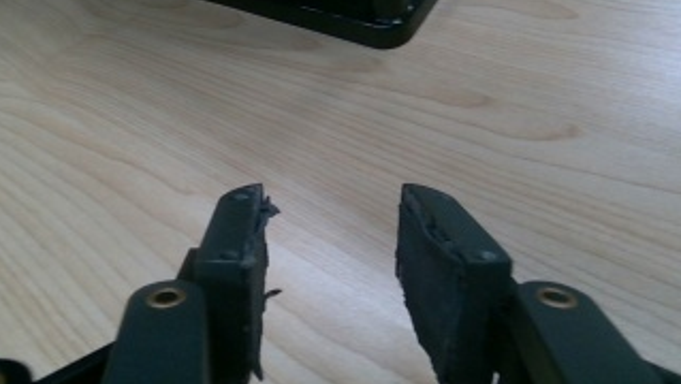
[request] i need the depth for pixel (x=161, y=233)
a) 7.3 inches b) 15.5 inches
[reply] a) 7.3 inches
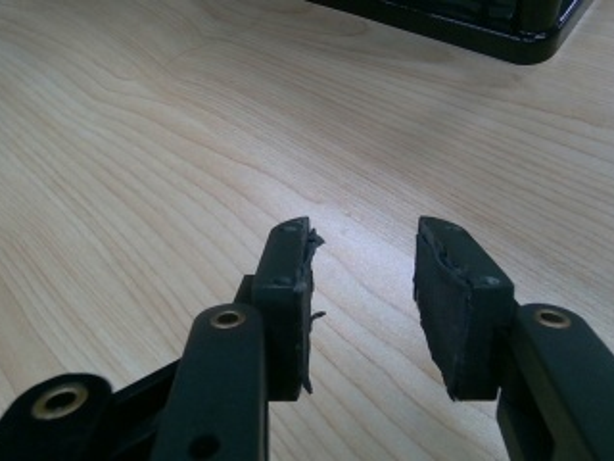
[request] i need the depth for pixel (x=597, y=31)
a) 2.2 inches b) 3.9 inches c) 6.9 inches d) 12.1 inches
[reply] c) 6.9 inches
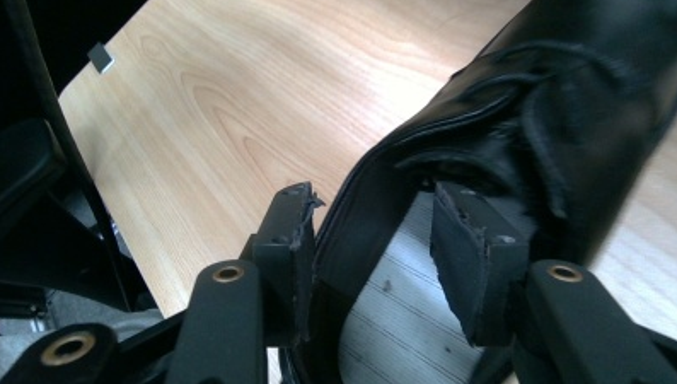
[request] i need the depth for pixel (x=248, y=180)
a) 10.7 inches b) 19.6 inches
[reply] a) 10.7 inches
